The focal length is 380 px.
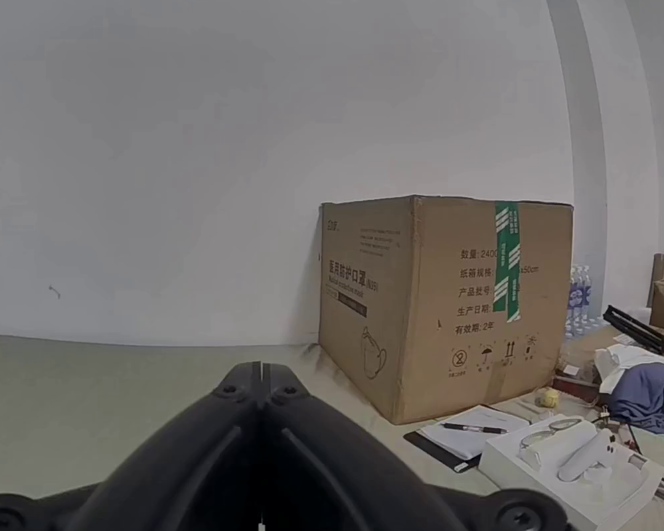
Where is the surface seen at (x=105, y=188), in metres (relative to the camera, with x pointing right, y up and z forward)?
(-0.731, 0.239, 1.055)

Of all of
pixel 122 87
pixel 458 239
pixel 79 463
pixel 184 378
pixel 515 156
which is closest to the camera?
pixel 79 463

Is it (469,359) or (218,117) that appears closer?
(469,359)

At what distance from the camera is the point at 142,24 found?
1.011 meters

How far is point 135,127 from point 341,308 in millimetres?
888

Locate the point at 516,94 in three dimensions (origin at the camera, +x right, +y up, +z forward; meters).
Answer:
(0.960, 0.797, 1.635)

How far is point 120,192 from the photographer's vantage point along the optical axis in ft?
3.527

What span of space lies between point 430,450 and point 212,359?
0.697m

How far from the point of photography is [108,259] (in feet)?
3.570

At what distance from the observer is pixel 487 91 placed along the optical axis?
1.558 metres

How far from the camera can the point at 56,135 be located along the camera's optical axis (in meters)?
0.964

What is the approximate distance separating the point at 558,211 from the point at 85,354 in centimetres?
140.8

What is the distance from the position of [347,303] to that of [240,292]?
39.0 centimetres

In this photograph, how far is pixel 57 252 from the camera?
102.0 centimetres

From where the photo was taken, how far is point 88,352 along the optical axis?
990mm

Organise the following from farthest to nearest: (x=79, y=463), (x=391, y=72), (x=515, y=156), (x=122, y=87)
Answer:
(x=515, y=156)
(x=391, y=72)
(x=122, y=87)
(x=79, y=463)

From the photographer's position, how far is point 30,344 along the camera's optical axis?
3.108ft

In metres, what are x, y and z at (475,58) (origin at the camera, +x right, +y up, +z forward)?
(0.714, 0.922, 1.521)

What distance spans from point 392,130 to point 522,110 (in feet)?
2.661

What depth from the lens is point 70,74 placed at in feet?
3.111

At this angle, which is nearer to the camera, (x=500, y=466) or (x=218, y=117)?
(x=500, y=466)

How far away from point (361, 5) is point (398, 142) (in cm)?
59.0

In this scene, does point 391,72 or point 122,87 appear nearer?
point 122,87
